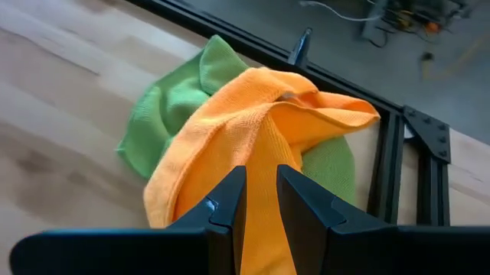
Which side of the image centre has room free of the green towel at pixel (167, 104), right or left? Answer: right
If something struck the green towel at pixel (167, 104) on its right as seen in the photo, would the green towel at pixel (167, 104) move toward the middle or the edge of the frame? Answer: the edge
